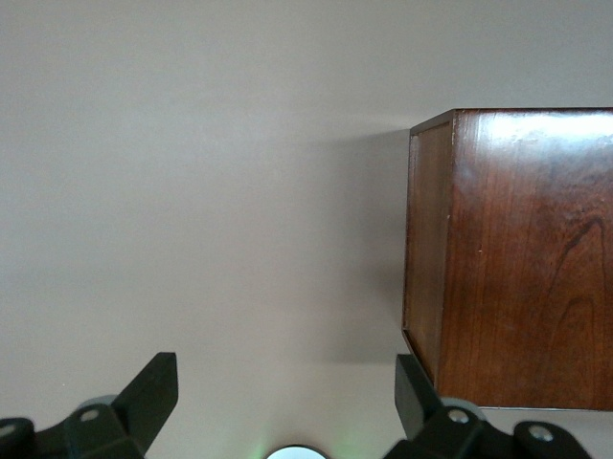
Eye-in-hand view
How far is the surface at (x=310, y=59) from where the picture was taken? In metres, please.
0.575 m or so.
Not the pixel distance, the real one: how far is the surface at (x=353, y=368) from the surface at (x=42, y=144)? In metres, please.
Around 0.658 m.
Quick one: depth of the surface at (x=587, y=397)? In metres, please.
Close to 0.428 m.
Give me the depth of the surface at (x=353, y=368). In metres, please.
Close to 0.663 m.
